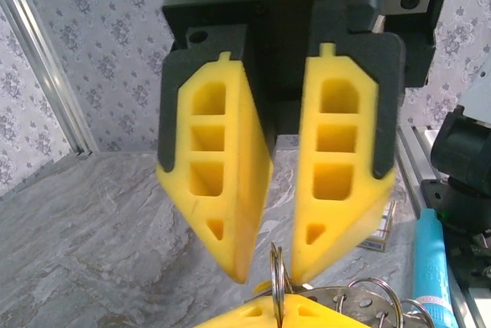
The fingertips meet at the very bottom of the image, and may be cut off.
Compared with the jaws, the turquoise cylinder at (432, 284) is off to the right.
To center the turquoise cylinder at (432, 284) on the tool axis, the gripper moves 150 millimeters right and 143 millimeters down.
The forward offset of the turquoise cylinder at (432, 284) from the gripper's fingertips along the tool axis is 178 millimeters.
